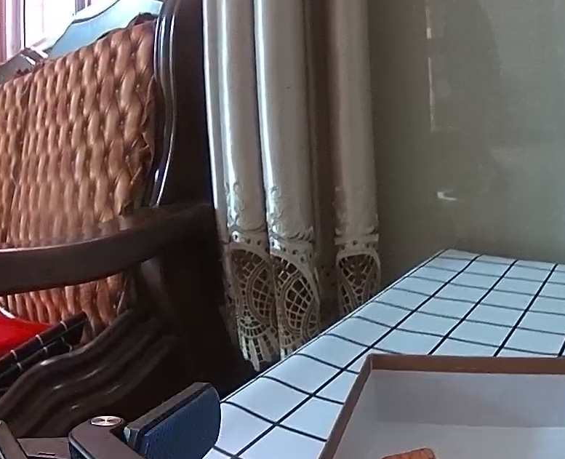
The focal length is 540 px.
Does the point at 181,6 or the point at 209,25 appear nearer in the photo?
the point at 209,25

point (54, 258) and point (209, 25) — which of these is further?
point (209, 25)

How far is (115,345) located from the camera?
72.2 cm

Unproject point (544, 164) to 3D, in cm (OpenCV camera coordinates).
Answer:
(30.4, -8.0, 58.5)

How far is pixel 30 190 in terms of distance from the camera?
1009 mm

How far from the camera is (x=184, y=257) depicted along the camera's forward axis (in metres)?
0.742

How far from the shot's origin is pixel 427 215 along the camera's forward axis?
2.286ft

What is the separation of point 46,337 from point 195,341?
22.6cm

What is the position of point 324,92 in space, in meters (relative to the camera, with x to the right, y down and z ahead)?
(0.048, -0.168, 0.651)

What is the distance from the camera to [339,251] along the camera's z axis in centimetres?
68.2

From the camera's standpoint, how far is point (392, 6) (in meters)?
0.670

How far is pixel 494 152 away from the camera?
623 millimetres

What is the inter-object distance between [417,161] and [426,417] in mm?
450

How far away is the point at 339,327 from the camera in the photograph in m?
0.465

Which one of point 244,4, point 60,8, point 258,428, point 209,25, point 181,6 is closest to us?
point 258,428

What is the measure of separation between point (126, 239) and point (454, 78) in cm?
45.1

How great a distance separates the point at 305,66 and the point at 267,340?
0.348 m

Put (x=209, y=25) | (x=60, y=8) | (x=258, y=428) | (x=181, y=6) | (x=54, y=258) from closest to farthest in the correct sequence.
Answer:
(x=258, y=428), (x=54, y=258), (x=209, y=25), (x=181, y=6), (x=60, y=8)

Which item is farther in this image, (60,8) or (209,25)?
(60,8)

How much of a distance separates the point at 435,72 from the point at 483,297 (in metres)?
0.308

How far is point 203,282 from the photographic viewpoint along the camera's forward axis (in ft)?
2.492

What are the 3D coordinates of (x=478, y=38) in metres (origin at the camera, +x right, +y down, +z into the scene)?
(0.230, -0.238, 0.606)

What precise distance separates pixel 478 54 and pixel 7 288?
1.961 ft
